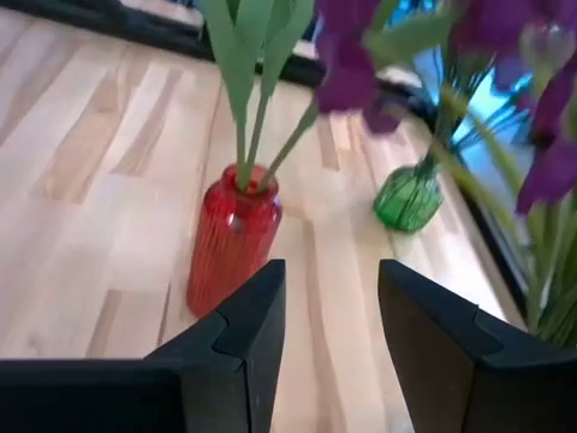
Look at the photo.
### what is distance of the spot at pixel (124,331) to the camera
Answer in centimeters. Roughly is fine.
About 29 centimeters.

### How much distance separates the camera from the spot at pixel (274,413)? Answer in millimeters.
Somewhere near 278 millimeters.

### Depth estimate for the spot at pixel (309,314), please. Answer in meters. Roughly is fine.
Roughly 0.34 meters.

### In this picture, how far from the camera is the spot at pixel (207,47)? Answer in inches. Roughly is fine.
The depth is 23 inches.

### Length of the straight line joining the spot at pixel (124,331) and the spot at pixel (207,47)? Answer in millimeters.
Somewhere around 458 millimeters.

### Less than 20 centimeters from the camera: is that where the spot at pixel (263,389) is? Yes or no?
Yes.

